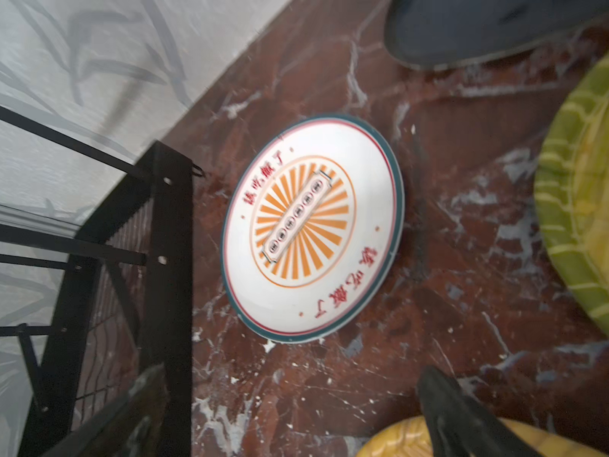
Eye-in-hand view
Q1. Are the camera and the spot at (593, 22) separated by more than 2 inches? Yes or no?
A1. yes

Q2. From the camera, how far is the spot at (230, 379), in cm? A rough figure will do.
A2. 23 centimeters

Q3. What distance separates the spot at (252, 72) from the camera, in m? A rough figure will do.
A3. 0.36 meters

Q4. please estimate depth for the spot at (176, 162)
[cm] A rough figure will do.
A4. 32 centimeters

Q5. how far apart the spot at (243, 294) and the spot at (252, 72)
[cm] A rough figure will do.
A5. 29 centimeters

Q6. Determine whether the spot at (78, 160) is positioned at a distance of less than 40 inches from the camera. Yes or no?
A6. yes

